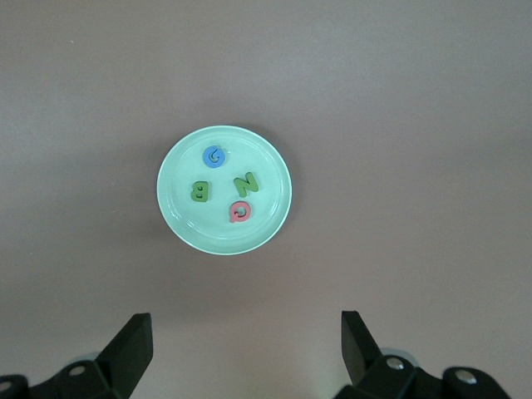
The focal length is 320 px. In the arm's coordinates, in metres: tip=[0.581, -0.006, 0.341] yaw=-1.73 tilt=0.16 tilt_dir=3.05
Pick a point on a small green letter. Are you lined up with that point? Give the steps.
Small green letter: at (250, 184)
Going straight down, the gripper lands at: (256, 178)
Offset right in the picture ~ -0.009 m
Offset up in the picture ~ -0.009 m
Picture right, in the arm's axes = (cos(yaw), sin(yaw)) = (cos(-1.73), sin(-1.73)) = (-0.159, -0.987)
Picture up, in the arm's axes = (-sin(yaw), cos(yaw)) = (0.987, -0.159)
Move = offset right * picture right + offset up * picture up = -0.009 * (-0.159, -0.987) + (-0.009) * (0.987, -0.159) = (-0.007, 0.010) m
Goal = tip + move = (0.581, -0.006) + (-0.007, 0.010) = (0.574, 0.004) m
Distance to move = sqrt((-0.007)**2 + 0.010**2) = 0.012 m
Lined up (within 0.02 m)? 0.012 < 0.02, so yes
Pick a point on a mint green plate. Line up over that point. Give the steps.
Mint green plate: at (205, 224)
Going straight down, the gripper lands at: (256, 178)
Offset right in the picture ~ -0.080 m
Offset up in the picture ~ -0.074 m
Picture right, in the arm's axes = (cos(yaw), sin(yaw)) = (cos(-1.73), sin(-1.73)) = (-0.159, -0.987)
Picture up, in the arm's axes = (-sin(yaw), cos(yaw)) = (0.987, -0.159)
Move = offset right * picture right + offset up * picture up = -0.080 * (-0.159, -0.987) + (-0.074) * (0.987, -0.159) = (-0.060, 0.091) m
Goal = tip + move = (0.581, -0.006) + (-0.060, 0.091) = (0.521, 0.085) m
Distance to move = sqrt((-0.060)**2 + 0.091**2) = 0.109 m
Lined up already (within 0.02 m)? 0.109 >= 0.02, so no
